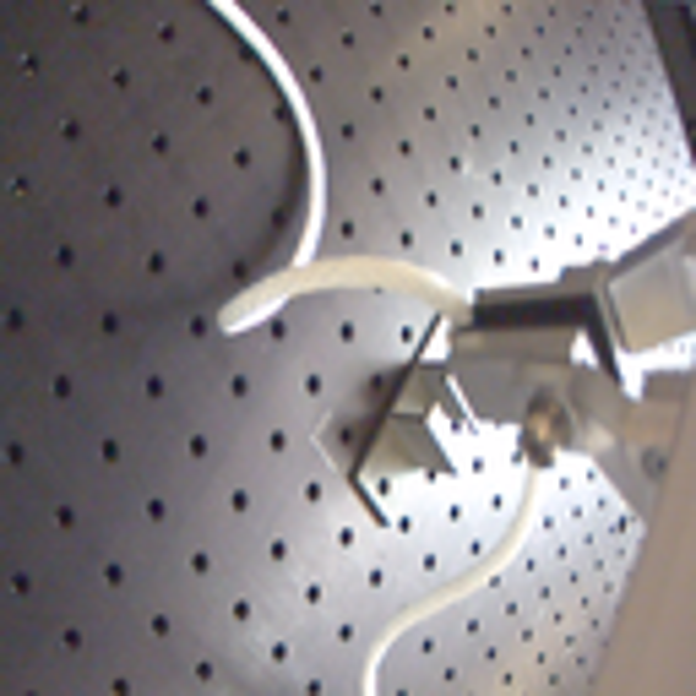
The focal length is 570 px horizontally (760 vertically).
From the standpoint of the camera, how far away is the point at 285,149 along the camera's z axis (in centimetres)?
23.4

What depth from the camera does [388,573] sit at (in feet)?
0.872

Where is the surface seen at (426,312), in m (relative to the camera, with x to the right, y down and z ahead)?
(0.036, -0.015, 0.280)

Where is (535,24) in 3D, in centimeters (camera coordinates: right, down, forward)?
(12.1, -16.4, 34.3)

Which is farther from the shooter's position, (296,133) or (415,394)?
(415,394)

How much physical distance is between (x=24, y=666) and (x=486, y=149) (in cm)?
29.2

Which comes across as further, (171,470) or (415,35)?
(415,35)

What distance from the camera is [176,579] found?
20.5cm

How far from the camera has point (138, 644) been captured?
7.69 inches

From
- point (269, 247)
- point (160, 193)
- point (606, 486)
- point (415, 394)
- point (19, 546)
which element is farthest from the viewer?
point (606, 486)

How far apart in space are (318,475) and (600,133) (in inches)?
11.70

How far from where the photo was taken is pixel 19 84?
170 mm

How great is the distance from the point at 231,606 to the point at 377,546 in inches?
2.96

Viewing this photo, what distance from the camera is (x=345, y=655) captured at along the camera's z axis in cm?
25.1

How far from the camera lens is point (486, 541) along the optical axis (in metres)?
0.307

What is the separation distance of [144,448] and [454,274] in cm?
16.9

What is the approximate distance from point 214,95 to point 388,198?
92mm

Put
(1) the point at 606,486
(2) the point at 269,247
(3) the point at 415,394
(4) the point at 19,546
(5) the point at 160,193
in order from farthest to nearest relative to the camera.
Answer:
(1) the point at 606,486
(3) the point at 415,394
(2) the point at 269,247
(5) the point at 160,193
(4) the point at 19,546

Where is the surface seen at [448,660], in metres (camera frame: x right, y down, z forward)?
(0.052, 0.126, 0.291)

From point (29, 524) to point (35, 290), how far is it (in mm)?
61

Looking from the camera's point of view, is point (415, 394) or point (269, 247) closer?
point (269, 247)

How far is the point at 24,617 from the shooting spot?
171 millimetres

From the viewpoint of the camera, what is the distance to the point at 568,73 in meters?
0.364
